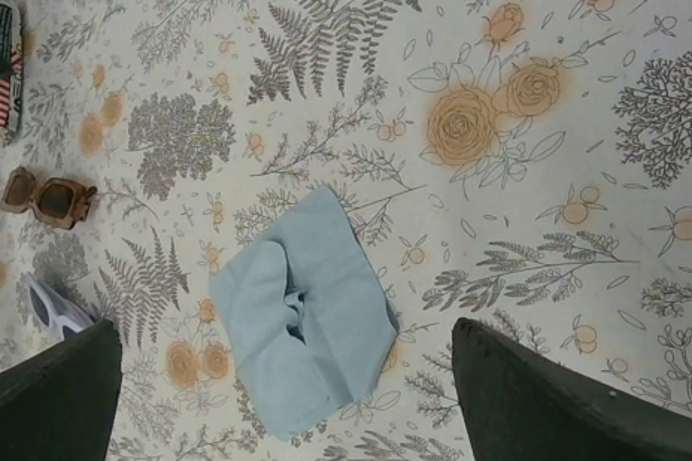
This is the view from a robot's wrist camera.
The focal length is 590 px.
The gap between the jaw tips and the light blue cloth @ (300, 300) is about 24.0 centimetres.
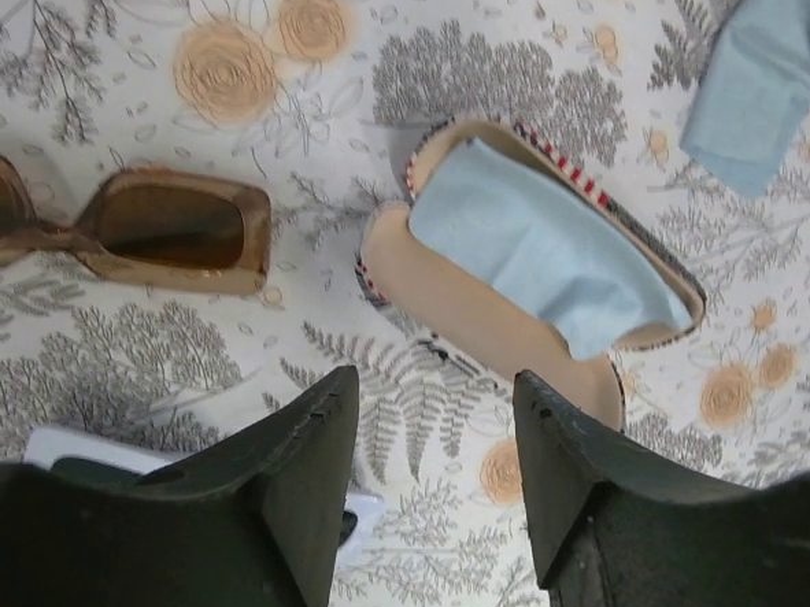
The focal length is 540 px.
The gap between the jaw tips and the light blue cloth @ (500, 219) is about 11.8 centimetres.
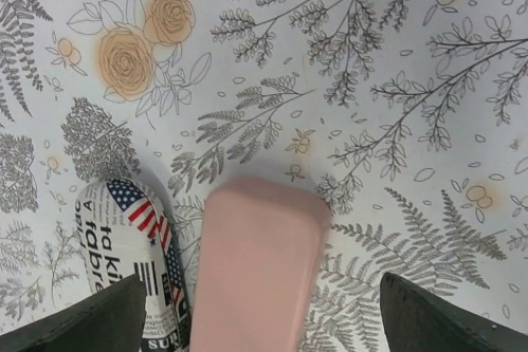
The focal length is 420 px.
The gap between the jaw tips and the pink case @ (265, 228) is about 7.4 centimetres.
